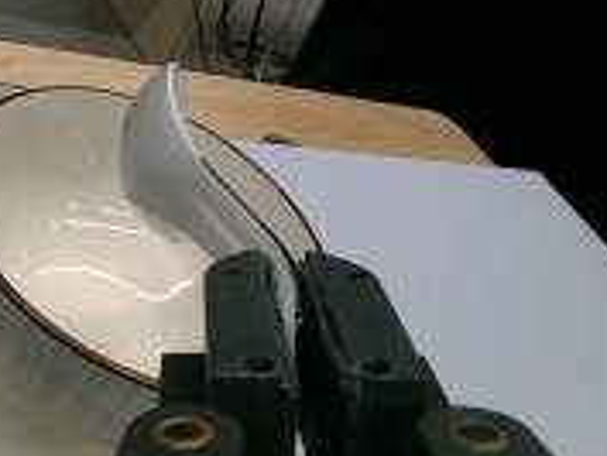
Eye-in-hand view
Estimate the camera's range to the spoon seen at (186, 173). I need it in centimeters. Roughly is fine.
~15 centimeters
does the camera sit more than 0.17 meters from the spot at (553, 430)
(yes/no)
yes
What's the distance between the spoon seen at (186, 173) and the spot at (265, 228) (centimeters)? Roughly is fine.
~3 centimeters
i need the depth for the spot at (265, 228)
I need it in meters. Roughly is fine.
~0.14 meters
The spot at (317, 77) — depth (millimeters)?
~1461 millimeters
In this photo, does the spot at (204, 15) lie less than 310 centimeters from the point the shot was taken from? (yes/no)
yes
